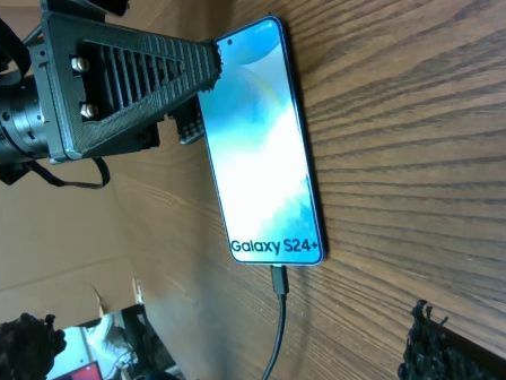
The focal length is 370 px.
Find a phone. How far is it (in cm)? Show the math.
Position in the image: (250, 106)
Endpoints: (235, 32), (281, 264)
Size in the image = sqrt((281 - 235)**2 + (264 - 32)**2) = 237 px
True size ~ 16.0 cm
Distance from the camera = focal length * true size / size in the image = 370 * 16.0 / 237 = 25.0 cm
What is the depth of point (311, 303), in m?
0.273
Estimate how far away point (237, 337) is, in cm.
42.6
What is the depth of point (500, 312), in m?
0.150
